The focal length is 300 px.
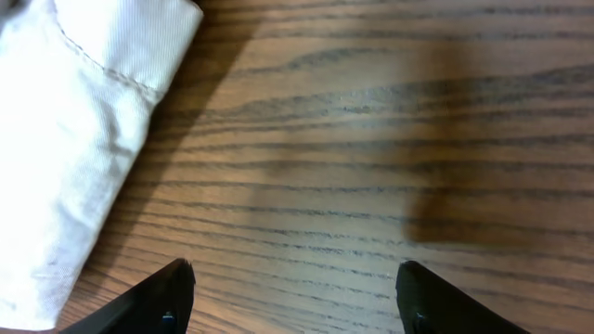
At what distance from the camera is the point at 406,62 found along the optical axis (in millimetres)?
94

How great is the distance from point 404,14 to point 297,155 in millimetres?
59

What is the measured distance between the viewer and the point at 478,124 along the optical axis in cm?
9.2

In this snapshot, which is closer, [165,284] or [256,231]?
[165,284]

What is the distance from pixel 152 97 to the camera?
4.54 inches

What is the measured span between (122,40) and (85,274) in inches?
6.24

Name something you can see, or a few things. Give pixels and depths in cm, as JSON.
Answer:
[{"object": "shorts", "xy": [75, 121], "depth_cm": 11.7}]

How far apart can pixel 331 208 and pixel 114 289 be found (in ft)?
0.50

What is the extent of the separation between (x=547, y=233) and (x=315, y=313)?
0.09 metres

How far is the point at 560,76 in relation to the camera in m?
0.08

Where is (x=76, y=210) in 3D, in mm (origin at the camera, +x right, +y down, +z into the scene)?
(-97, 20, 133)

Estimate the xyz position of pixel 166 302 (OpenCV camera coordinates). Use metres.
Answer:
(-0.033, 0.035, 0.076)

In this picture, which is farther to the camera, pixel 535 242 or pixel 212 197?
pixel 212 197

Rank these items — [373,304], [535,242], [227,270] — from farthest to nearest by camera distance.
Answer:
[227,270] → [373,304] → [535,242]

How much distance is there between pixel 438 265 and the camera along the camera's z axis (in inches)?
4.32

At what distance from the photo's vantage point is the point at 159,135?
0.14 meters

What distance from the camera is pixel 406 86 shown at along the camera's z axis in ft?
0.32

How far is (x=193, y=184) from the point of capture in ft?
0.45
